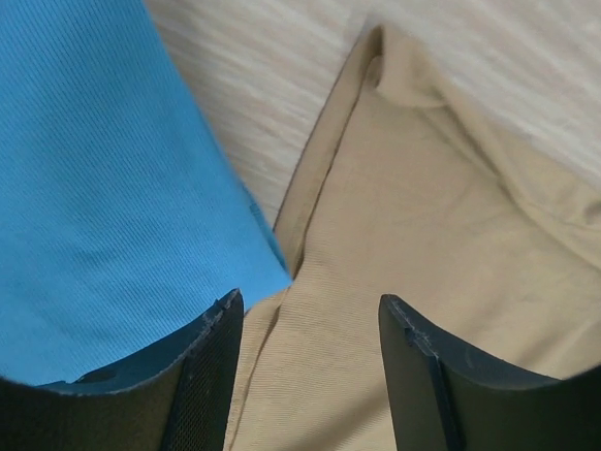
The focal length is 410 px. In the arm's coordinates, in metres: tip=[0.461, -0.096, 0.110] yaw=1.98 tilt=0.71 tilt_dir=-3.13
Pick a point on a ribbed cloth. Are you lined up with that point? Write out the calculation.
Ribbed cloth: pixel (128, 224)
Spot straight below the gripper: (270, 253)
Gap right in the image ≈ -0.067 m
Gap up in the image ≈ 0.021 m
Image right, in the arm's axes = (cos(yaw), sin(yaw)) = (cos(1.98), sin(1.98)) = (-0.398, 0.917)
Image up, in the arm's axes = (-sin(yaw), cos(yaw)) = (-0.917, -0.398)
Move = gap right × image right + gap up × image up = -0.067 × (-0.398, 0.917) + 0.021 × (-0.917, -0.398) = (0.007, -0.070) m
Target = tip + move = (0.461, -0.096) + (0.007, -0.070) = (0.468, -0.166) m
Length of the move = √(0.007² + (-0.070)²) = 0.070 m
Lined up (within 0.02 m)? 0.070 ≥ 0.02, so no
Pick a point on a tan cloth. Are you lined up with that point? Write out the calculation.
Tan cloth: pixel (417, 201)
Spot straight below the gripper: (270, 253)
Gap right in the image ≈ 0.101 m
Gap up in the image ≈ 0.023 m
Image right, in the arm's axes = (cos(yaw), sin(yaw)) = (cos(1.98), sin(1.98)) = (-0.398, 0.917)
Image up, in the arm's axes = (-sin(yaw), cos(yaw)) = (-0.917, -0.398)
Move = gap right × image right + gap up × image up = 0.101 × (-0.398, 0.917) + 0.023 × (-0.917, -0.398) = (-0.061, 0.083) m
Target = tip + move = (0.461, -0.096) + (-0.061, 0.083) = (0.400, -0.013) m
Length of the move = √((-0.061)² + 0.083²) = 0.103 m
Lined up (within 0.02 m)? 0.103 ≥ 0.02, so no
